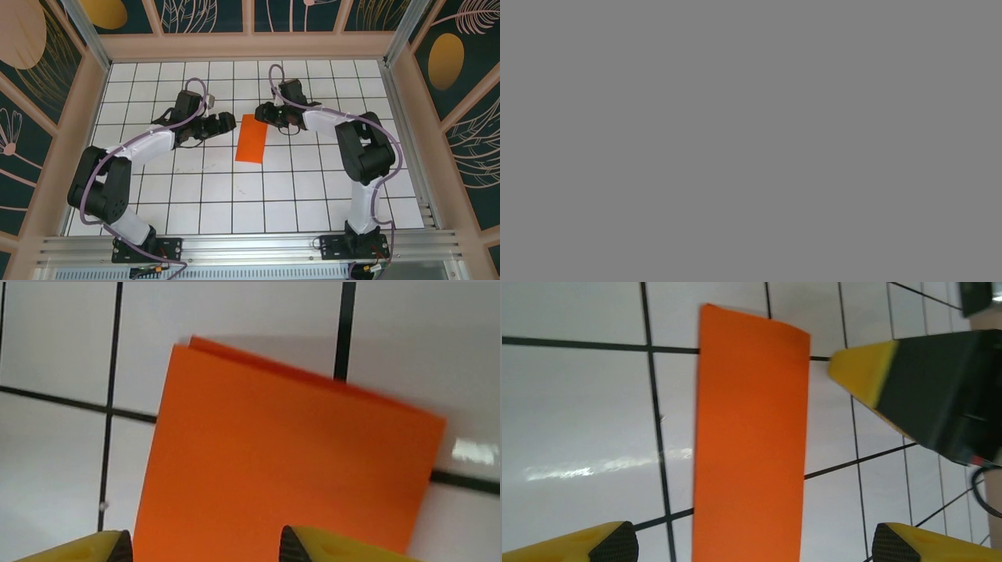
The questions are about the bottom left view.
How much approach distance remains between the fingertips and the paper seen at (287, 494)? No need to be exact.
The paper seen at (287, 494): 38 mm.

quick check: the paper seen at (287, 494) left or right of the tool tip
Hmm, right.

